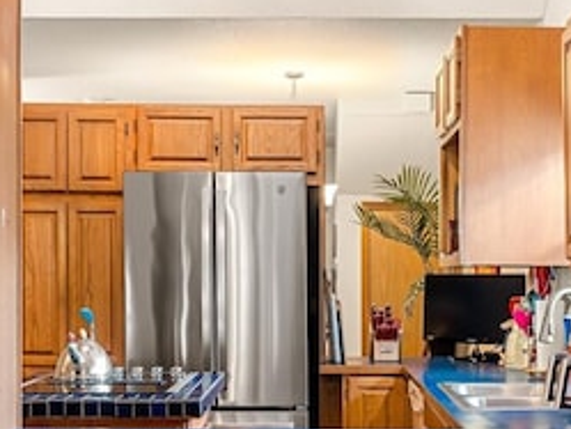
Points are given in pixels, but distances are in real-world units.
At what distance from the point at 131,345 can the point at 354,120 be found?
9.45 feet

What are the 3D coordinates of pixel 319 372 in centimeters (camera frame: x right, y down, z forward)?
(19, 85, 538)

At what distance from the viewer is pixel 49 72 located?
228 inches

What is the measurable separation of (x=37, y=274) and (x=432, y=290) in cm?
220

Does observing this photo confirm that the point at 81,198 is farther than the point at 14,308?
Yes

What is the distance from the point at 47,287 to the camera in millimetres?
5673

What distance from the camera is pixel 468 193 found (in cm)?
357

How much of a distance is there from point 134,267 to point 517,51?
8.35ft

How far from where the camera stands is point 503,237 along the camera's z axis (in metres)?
3.56

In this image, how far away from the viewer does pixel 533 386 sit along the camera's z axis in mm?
3842

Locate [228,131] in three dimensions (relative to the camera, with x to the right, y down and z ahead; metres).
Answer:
(-0.32, -0.46, 5.70)

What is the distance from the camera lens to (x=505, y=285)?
16.4ft

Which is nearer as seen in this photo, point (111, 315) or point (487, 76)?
point (487, 76)

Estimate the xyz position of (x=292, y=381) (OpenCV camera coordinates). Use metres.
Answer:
(0.04, 0.87, 5.23)

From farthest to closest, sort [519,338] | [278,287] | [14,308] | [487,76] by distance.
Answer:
[278,287], [519,338], [487,76], [14,308]

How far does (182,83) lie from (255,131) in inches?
31.8

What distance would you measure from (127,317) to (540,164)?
2.56 metres

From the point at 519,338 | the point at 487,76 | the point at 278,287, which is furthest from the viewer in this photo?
the point at 278,287

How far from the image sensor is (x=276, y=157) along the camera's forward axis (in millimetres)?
5687

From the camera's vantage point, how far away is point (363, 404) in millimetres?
5230

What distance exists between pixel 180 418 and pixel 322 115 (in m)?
2.77

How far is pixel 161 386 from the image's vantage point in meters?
3.73

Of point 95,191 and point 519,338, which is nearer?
point 519,338
